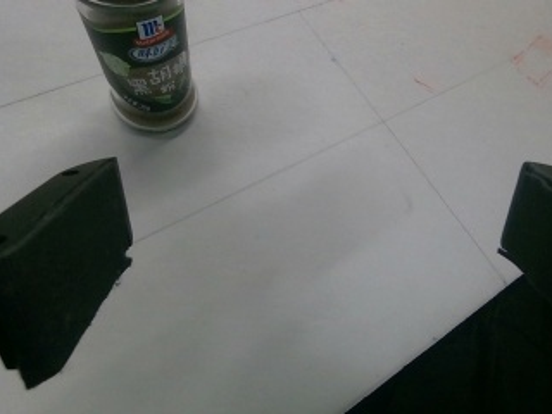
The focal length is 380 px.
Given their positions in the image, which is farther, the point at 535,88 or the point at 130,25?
the point at 535,88

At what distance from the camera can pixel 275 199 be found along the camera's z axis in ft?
0.605

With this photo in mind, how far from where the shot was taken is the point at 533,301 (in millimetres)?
178

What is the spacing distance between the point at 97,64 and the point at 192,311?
14.1 cm

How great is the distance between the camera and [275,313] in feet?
0.534

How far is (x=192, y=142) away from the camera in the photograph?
0.191 meters

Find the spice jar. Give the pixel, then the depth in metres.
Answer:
(142, 69), 0.149 metres

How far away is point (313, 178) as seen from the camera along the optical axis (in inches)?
7.51

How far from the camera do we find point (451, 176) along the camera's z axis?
201 mm

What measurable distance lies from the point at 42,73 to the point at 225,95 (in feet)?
0.306

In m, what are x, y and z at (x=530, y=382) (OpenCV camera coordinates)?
(0.115, 0.079, 0.163)

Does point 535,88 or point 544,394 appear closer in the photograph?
point 544,394

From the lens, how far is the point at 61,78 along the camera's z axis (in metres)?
0.197

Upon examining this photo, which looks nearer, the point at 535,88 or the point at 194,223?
the point at 194,223

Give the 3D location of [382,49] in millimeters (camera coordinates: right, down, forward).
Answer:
(67, -99, 232)

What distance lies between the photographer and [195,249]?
6.69 inches

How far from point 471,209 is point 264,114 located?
0.122 meters
